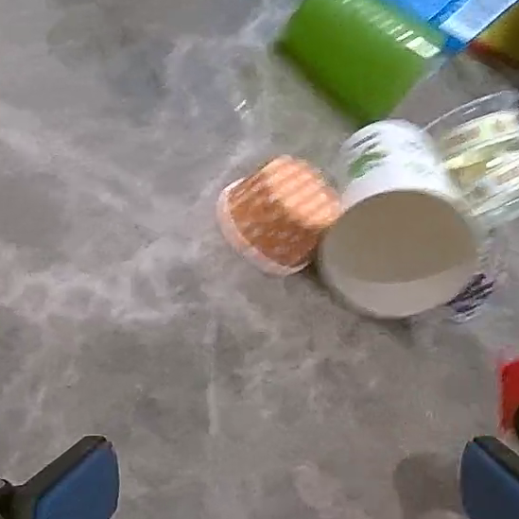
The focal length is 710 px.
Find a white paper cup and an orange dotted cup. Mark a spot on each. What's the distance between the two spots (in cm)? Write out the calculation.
White paper cup: at (401, 246), depth ≈ 29.9 cm
Orange dotted cup: at (275, 212), depth ≈ 28.3 cm
Offset across the image ≈ 5.5 cm
Depth offset = 29.9 - 28.3 = 1.6 cm
Straight-line distance = √(offset across the image² + depth offset²) = √(5.5² + 1.6²) = 5.7 cm
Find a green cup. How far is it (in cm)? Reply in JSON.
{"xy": [348, 42], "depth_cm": 39.0}
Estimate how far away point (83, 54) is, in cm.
29.5
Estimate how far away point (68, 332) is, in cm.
21.7
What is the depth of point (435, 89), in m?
0.56
